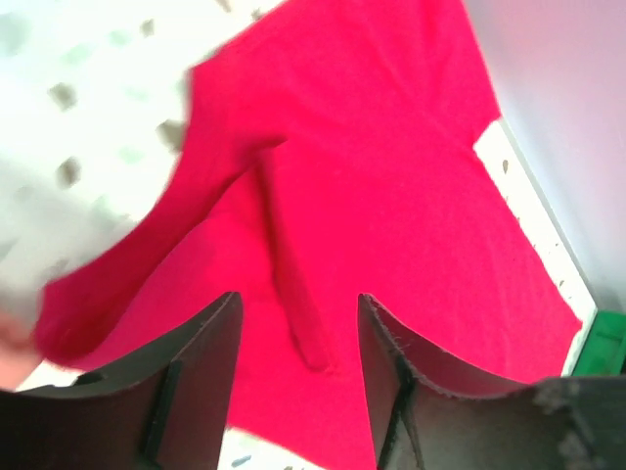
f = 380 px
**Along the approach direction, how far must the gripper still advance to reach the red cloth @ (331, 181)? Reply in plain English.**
To be level with the red cloth @ (331, 181), the gripper must still advance 14.8 cm.

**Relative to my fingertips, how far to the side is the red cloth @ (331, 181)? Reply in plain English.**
The lateral offset of the red cloth @ (331, 181) from the gripper fingertips is 1.8 cm to the right.

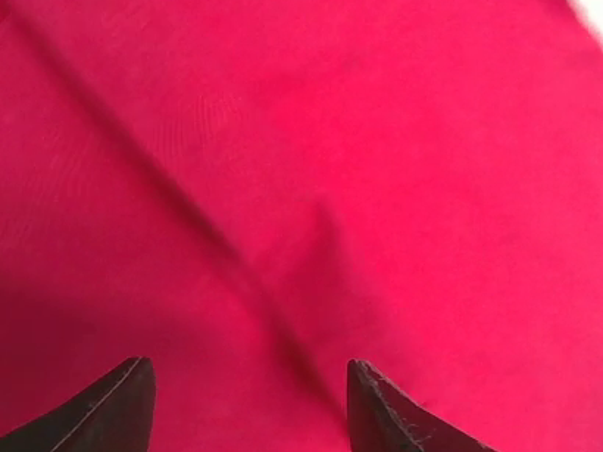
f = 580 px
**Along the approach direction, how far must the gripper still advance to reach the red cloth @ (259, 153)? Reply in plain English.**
To be level with the red cloth @ (259, 153), the gripper must still advance 7.2 cm.

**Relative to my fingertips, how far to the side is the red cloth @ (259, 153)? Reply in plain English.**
The lateral offset of the red cloth @ (259, 153) from the gripper fingertips is 0.2 cm to the right.

